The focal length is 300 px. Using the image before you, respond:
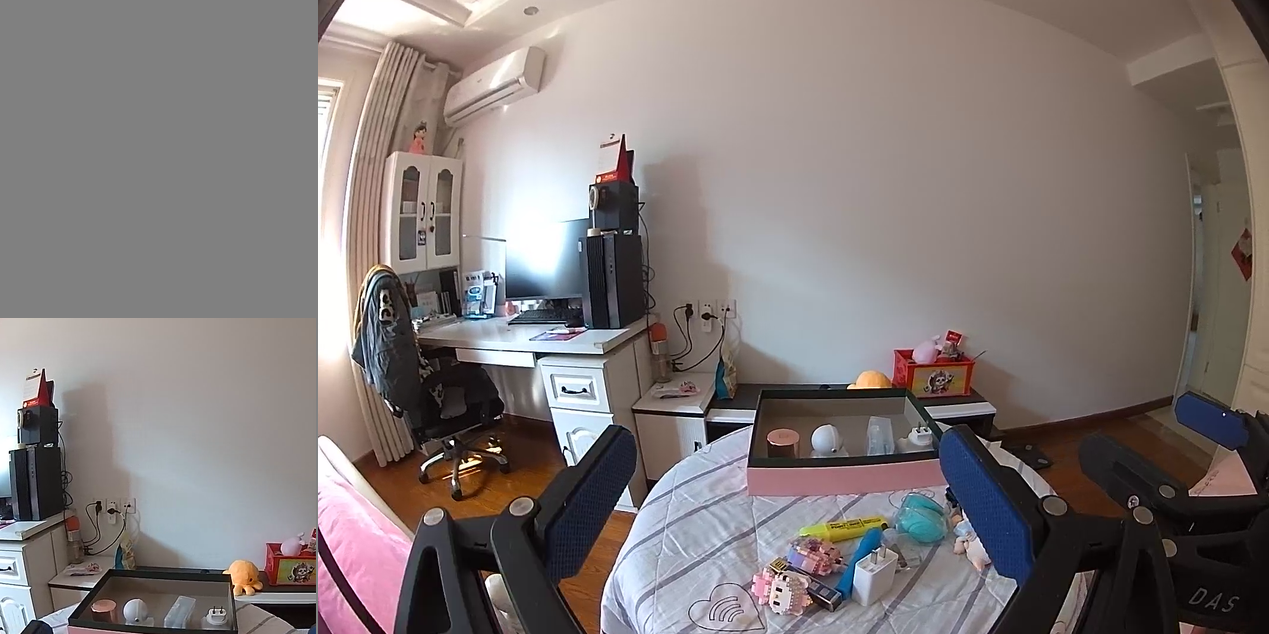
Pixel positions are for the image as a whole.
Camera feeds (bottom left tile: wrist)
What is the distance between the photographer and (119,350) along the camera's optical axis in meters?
1.662

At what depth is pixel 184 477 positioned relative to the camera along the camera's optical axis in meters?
1.614

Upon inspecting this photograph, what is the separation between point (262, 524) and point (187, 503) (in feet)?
1.367

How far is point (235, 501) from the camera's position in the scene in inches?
61.83

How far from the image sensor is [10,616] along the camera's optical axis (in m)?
1.254

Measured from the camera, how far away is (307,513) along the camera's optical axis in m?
1.501

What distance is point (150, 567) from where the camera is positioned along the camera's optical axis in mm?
1656

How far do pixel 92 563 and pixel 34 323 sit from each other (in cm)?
161.9

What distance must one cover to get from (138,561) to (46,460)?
0.760 metres

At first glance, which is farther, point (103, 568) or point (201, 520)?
point (201, 520)

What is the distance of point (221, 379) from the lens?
1.570 m

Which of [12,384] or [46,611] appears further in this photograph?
[12,384]

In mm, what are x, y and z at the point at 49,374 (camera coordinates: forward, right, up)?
(1745, -677, 660)

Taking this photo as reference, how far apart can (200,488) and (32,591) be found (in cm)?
99.8

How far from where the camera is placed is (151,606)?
22.81 inches

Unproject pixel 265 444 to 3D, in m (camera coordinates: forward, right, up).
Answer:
(1.537, 0.566, 0.185)

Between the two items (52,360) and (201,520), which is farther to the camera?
(52,360)
